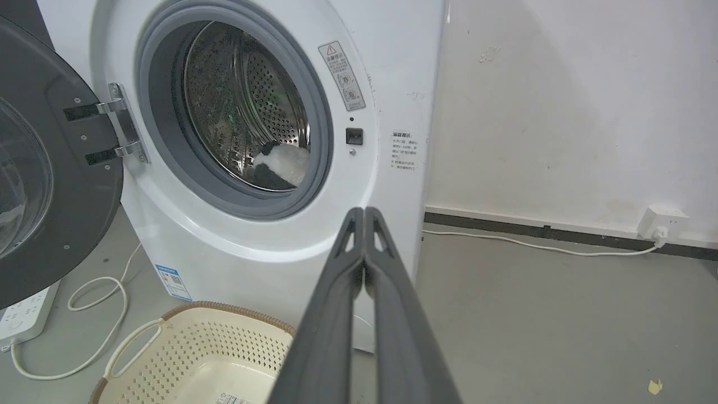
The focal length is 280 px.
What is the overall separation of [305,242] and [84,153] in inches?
15.11

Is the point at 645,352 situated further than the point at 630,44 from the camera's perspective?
No

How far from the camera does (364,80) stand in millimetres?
322

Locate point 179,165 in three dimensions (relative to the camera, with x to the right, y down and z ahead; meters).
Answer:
(-0.320, -0.062, 0.488)

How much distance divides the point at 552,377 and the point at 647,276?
490 millimetres

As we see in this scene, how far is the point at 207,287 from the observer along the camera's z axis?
627 mm

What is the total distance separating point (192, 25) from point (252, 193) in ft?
0.967

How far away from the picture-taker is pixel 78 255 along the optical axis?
46.1 cm

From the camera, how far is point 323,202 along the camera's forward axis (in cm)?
43.2

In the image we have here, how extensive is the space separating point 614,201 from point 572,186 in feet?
0.415

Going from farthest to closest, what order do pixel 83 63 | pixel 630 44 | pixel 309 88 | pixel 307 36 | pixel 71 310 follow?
pixel 71 310
pixel 630 44
pixel 83 63
pixel 309 88
pixel 307 36

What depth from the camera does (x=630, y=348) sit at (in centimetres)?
56.5

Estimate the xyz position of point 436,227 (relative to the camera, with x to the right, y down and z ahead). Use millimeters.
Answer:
(282, 98, 967)

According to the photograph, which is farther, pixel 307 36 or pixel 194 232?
pixel 194 232

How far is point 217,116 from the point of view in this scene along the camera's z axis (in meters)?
0.563

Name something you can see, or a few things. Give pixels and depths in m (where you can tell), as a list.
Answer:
- panda (280,165): 0.604 m
- white power strip (22,309)
- wall socket (664,221)
- white cable (533,244)

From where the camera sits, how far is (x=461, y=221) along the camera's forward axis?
0.946 meters

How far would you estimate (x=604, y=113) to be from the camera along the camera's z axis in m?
0.684
